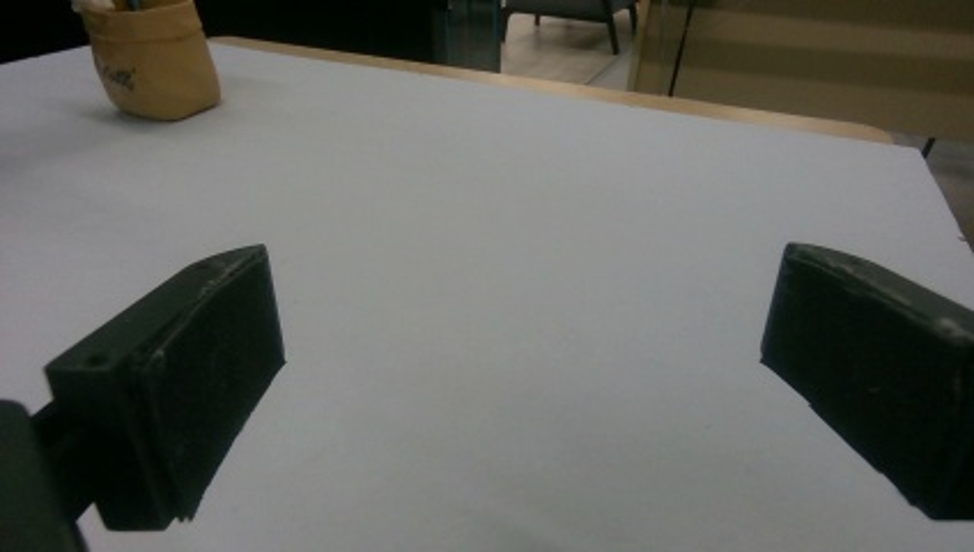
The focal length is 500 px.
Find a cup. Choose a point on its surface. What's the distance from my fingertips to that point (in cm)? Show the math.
Where the fingertips would meet: pixel (525, 314), depth: about 11.2 cm
Cup: pixel (155, 63), depth: about 35.8 cm
Ahead = object depth - fingertip depth = 35.8 - 11.2 = 24.6 cm
Right of the fingertips: about -24.8 cm
Down from the fingertips: about -16.3 cm
Total distance = sqrt(ahead^2 + right^2 + down^2) = sqrt(24.6^2 + (-24.8)^2 + (-16.3)^2) = 38.5 cm
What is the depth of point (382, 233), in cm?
26.0
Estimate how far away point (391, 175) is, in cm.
31.0
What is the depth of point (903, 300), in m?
0.066
